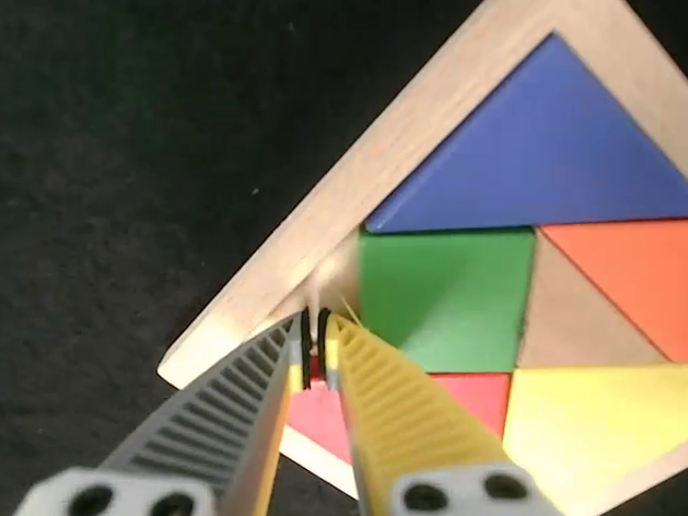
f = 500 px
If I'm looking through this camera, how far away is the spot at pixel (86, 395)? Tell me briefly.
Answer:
Depth: 15.0 centimeters.
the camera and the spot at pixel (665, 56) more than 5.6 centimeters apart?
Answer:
yes
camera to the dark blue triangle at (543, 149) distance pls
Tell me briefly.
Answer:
Approximately 10.7 centimeters.
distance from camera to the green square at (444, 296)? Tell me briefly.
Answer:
I'd say 12.5 centimeters.
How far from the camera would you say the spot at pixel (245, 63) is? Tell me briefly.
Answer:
Its depth is about 10.6 centimeters.
